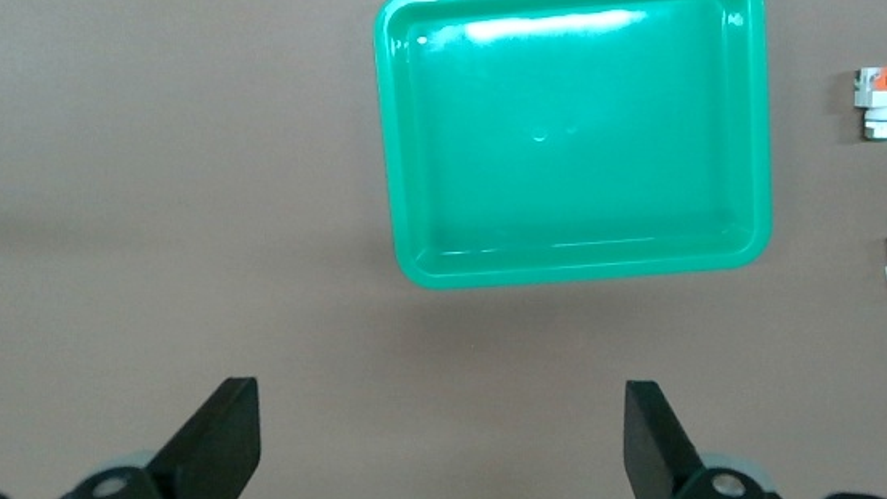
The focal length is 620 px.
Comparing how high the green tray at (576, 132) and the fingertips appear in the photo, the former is higher.
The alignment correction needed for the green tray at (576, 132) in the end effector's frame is 9.5 centimeters right and 5.1 centimeters up.
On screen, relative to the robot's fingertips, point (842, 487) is lower.
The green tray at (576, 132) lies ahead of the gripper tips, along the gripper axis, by 40.9 centimeters.
